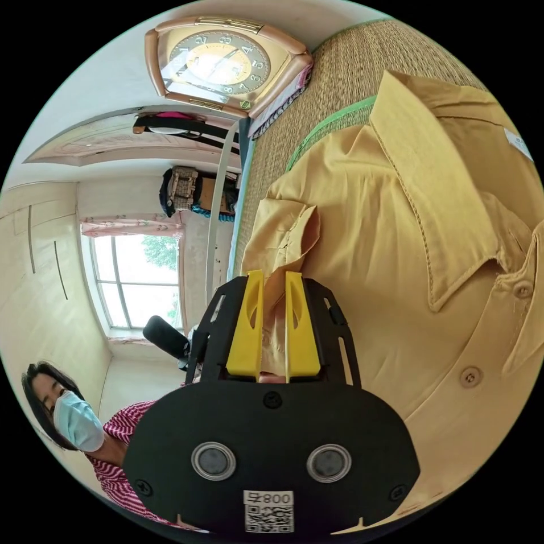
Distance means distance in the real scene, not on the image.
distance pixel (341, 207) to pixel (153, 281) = 3.30m
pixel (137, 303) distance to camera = 2.50m
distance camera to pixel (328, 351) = 0.06m
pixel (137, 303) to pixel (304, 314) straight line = 3.68m
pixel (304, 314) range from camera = 0.08m
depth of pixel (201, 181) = 1.52m
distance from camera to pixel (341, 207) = 0.14m
